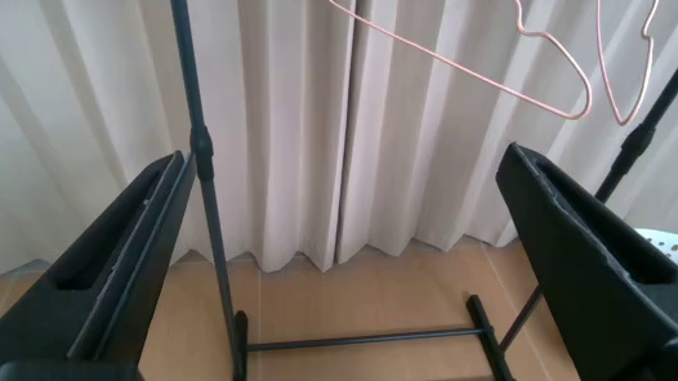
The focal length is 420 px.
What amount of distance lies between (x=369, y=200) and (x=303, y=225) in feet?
0.74

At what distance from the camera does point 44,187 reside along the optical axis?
1103 mm

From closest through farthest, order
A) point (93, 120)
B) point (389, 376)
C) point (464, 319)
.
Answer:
point (93, 120), point (389, 376), point (464, 319)

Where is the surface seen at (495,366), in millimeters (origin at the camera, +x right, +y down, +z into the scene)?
(448, 507, 1248)

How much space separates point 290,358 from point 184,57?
973 millimetres

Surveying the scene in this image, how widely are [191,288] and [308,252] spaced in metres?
0.40

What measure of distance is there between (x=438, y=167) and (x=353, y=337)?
574 mm

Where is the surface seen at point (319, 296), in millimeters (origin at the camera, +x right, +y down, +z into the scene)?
(-69, 347, 1383)

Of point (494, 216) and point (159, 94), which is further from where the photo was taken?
point (494, 216)

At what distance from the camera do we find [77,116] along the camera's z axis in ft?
3.17

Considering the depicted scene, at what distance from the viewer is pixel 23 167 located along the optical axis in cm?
104.8

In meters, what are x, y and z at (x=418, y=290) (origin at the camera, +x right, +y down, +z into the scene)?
(0.261, 0.333, 1.433)

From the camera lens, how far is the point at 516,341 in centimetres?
132.9

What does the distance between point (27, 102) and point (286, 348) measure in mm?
931

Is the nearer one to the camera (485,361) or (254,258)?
(485,361)

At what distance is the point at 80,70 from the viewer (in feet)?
2.87

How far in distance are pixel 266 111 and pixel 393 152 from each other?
1.291ft

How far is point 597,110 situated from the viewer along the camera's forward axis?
1203 millimetres

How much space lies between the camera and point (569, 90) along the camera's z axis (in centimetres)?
112.2

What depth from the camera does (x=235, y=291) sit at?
1.37m

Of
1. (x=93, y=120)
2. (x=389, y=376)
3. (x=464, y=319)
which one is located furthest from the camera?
(x=464, y=319)

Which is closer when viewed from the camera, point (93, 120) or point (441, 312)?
point (93, 120)

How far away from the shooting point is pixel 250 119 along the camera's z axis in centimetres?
103.8
